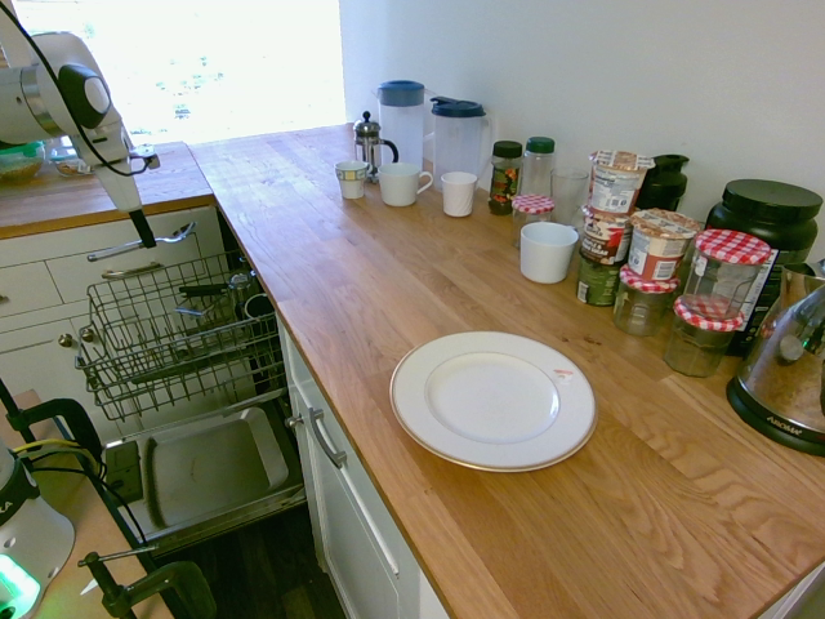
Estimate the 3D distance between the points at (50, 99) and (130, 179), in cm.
14.8
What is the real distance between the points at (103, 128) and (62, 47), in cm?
11.7
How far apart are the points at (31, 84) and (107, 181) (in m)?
0.155
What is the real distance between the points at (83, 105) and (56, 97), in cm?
3.1
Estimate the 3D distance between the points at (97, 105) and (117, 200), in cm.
14.5
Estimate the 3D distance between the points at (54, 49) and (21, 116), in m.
0.117
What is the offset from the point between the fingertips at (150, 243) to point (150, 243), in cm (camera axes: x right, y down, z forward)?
0.5, 0.1, -0.9
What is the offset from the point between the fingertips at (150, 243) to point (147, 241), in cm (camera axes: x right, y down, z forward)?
0.2, -0.1, -1.3
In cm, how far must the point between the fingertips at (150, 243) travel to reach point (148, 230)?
3.4
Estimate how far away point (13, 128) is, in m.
0.679
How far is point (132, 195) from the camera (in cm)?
79.8
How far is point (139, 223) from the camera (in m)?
0.897
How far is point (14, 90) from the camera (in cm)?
66.2
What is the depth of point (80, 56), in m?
0.734
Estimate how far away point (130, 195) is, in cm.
79.7
